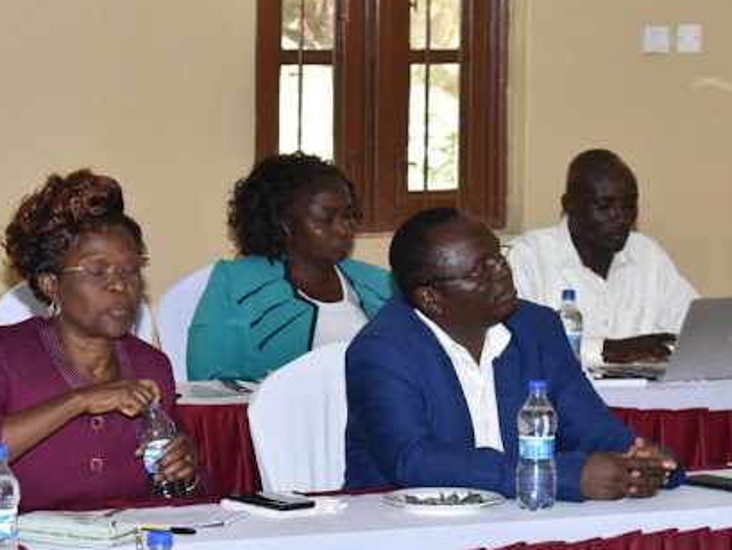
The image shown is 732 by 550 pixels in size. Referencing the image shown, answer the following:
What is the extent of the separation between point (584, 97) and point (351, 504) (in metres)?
4.41

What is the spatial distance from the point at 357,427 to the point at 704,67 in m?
4.35

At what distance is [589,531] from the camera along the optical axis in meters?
3.37

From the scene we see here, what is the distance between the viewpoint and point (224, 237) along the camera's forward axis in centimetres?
698

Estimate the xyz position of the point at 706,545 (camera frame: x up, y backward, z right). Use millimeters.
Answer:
(-492, -3304, 618)

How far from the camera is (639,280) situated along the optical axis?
6.20 metres

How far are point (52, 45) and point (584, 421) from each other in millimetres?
3460

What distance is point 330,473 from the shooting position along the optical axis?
4.13 m

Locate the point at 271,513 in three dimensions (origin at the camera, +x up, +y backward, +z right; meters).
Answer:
(-0.43, -3.28, -0.17)

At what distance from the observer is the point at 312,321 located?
5.46 m

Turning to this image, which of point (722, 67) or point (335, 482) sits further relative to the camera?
point (722, 67)

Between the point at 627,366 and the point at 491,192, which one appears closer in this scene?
the point at 627,366

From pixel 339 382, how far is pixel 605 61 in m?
3.81

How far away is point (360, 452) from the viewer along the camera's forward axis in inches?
153

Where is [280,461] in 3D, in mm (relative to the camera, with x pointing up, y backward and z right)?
(-420, -4062, -194)

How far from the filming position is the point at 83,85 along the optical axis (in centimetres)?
678

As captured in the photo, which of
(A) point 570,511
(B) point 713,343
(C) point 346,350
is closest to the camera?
(A) point 570,511

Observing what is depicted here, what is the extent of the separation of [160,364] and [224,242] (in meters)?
3.33

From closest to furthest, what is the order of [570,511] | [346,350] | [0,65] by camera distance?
[570,511] → [346,350] → [0,65]

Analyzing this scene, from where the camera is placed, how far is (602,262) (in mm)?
6161

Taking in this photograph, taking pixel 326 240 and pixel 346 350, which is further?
pixel 326 240

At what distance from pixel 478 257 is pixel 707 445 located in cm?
157

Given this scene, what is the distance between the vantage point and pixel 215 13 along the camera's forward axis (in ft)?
22.8
